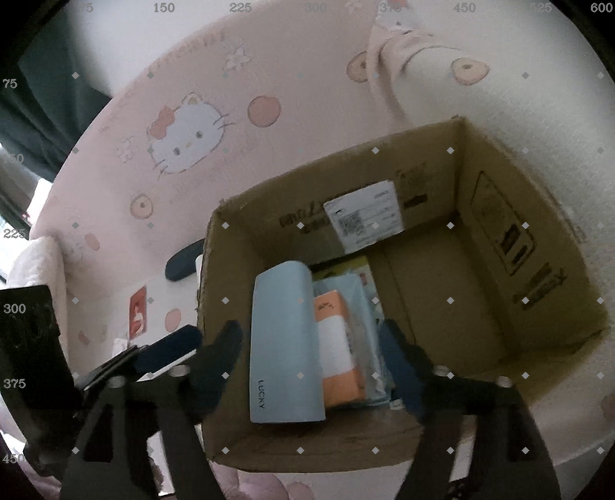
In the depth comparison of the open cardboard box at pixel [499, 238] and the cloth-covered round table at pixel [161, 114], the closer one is the open cardboard box.
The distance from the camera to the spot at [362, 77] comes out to 0.352 m.
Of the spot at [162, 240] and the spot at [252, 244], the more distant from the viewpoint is the spot at [162, 240].
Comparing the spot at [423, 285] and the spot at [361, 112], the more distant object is the spot at [361, 112].
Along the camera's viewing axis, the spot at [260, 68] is 0.329 m out.
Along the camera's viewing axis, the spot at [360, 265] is 0.336 m out.
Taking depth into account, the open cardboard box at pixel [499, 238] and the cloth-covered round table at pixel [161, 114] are 0.586 m apart.
